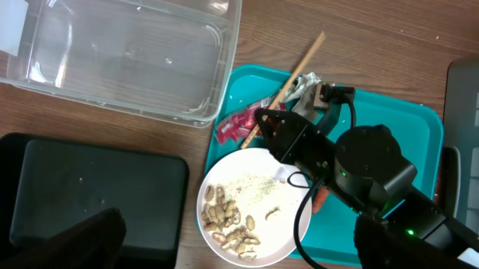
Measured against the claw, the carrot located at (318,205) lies right.
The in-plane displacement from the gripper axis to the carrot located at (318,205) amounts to 0.133 metres right and 0.215 metres down.
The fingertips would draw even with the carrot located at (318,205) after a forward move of 0.247 metres.
